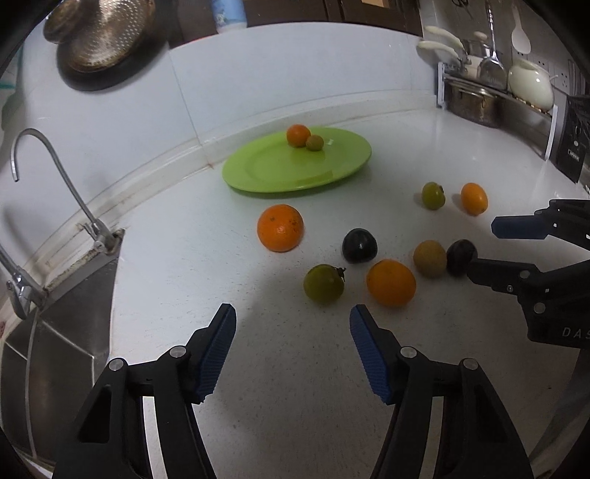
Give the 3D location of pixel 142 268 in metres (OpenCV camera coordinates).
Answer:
(-0.177, 0.021, 0.224)

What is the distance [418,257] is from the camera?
0.493 ft

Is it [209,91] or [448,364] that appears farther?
[209,91]

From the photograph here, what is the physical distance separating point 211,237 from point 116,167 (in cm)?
27.7

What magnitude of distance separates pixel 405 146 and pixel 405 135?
0.059 meters

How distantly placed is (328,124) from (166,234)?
38.5cm

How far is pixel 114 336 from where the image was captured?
0.538ft

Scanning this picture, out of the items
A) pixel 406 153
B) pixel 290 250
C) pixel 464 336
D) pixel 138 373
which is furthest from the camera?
pixel 406 153

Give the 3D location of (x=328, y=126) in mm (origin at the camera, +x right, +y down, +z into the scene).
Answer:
(75, -262, 427)

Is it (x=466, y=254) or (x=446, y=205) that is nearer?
(x=466, y=254)

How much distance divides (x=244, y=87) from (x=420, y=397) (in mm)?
453

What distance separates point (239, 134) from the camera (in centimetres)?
37.0

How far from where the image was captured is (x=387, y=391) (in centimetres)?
6.1

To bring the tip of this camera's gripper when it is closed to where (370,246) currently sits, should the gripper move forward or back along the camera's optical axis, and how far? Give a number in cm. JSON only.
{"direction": "forward", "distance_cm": 3.4}

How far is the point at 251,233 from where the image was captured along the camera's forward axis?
0.226m

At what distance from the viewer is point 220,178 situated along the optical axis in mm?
335

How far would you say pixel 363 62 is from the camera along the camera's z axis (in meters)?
0.365

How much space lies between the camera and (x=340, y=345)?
135 millimetres

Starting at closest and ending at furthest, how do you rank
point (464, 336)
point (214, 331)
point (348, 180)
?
point (214, 331), point (464, 336), point (348, 180)

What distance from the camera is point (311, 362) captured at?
131mm

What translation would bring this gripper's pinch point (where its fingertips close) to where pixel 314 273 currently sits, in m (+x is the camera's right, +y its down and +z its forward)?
(0.015, -0.019, 0.019)

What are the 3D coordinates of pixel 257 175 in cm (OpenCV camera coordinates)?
(-4.8, -10.3, 29.8)

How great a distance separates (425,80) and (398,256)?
0.661m

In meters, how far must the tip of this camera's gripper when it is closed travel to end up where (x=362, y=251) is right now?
0.071

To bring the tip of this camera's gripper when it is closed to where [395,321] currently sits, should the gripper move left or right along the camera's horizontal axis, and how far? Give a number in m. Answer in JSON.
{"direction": "right", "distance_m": 0.071}

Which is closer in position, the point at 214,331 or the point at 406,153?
the point at 214,331

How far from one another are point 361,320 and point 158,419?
90 millimetres
